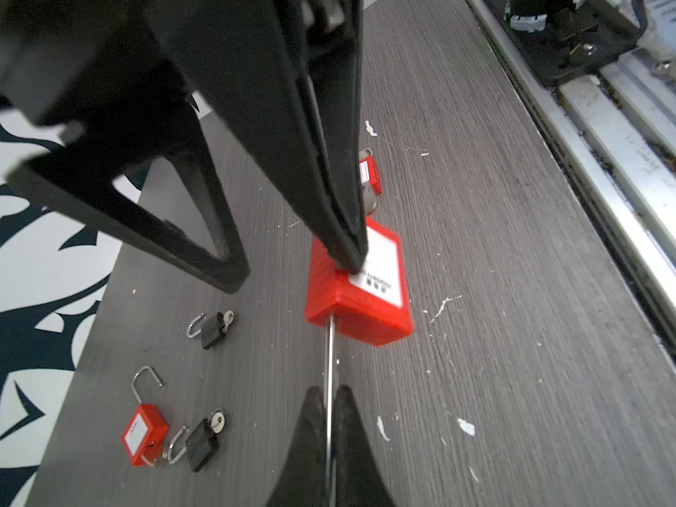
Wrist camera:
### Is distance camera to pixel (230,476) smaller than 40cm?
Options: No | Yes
Yes

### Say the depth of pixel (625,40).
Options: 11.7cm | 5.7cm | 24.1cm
24.1cm

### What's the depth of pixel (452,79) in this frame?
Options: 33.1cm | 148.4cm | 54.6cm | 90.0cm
33.1cm

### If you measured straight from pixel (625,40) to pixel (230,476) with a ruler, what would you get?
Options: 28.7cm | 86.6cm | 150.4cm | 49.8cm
49.8cm

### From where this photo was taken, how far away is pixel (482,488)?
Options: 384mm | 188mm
188mm

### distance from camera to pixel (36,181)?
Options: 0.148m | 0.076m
0.076m

